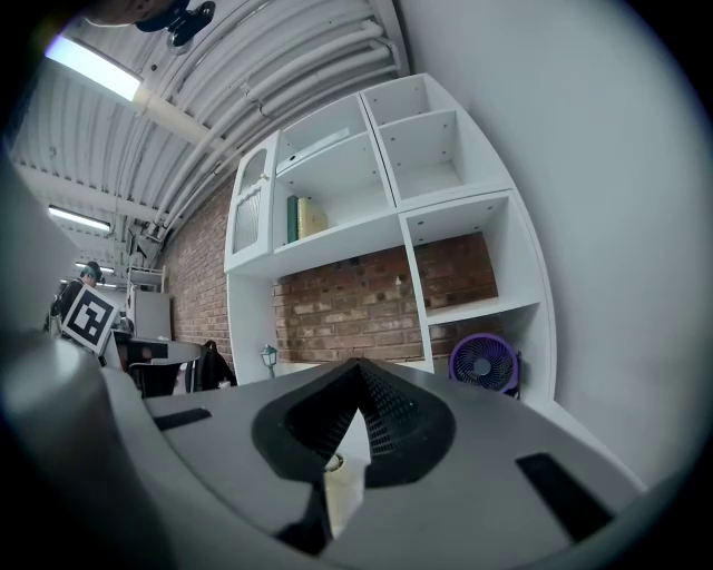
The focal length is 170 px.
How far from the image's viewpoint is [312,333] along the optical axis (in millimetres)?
825

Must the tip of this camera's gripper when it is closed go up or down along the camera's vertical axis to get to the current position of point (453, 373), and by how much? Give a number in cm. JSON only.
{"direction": "down", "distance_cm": 17.3}

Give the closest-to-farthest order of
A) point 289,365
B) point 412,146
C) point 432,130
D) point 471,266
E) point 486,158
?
point 486,158 < point 432,130 < point 412,146 < point 471,266 < point 289,365

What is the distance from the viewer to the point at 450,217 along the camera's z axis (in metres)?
0.400

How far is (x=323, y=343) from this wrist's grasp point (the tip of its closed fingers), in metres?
0.751

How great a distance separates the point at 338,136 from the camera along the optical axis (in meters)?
0.498

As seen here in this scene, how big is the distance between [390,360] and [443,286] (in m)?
0.380

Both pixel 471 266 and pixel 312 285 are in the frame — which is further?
pixel 312 285

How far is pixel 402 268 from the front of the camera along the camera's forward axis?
701 millimetres

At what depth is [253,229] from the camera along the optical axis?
1.915 ft

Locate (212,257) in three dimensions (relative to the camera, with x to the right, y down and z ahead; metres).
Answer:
(-1.386, -0.216, 1.339)

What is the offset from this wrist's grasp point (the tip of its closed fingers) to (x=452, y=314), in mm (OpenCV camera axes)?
(213, 21, 222)

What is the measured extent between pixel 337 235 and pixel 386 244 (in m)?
0.207

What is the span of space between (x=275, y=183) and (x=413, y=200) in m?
0.549

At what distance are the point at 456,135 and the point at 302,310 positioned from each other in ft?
3.335

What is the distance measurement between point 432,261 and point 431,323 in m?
0.392

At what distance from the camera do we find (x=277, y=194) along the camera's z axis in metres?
0.598

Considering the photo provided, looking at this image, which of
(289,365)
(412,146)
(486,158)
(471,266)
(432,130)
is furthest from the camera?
(289,365)

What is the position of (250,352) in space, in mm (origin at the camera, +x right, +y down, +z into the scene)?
(-471, 323, 649)

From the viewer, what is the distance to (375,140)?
1.444 feet

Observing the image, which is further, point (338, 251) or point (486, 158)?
point (338, 251)

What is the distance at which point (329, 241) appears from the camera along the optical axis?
0.509 m

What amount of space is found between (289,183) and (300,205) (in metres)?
0.125

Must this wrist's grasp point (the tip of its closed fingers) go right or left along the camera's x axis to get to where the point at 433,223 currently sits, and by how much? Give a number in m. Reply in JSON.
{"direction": "right", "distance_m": 0.221}

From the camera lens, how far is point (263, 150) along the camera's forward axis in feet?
2.179

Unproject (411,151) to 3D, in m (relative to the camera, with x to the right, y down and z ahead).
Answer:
(0.215, -0.495, 0.544)

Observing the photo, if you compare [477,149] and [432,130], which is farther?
[432,130]
